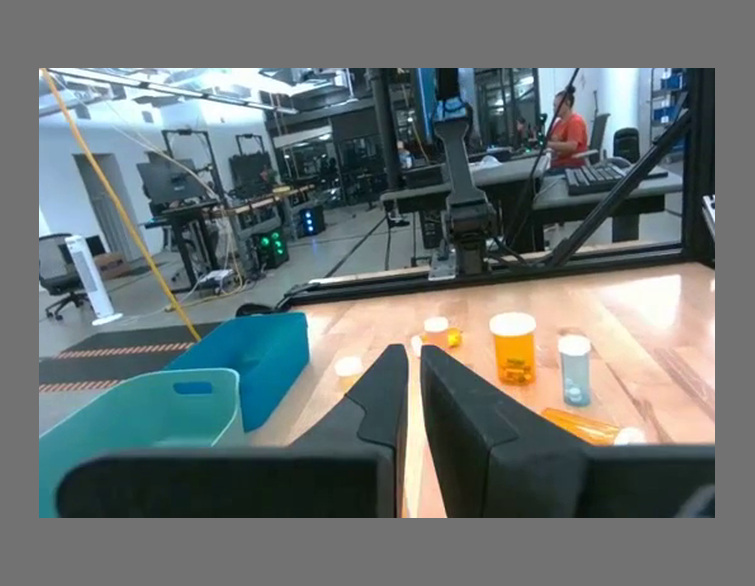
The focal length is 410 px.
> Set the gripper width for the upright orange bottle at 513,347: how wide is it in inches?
1.5 inches
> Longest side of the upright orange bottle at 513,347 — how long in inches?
3.0 inches
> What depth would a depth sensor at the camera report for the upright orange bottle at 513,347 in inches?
16.2 inches
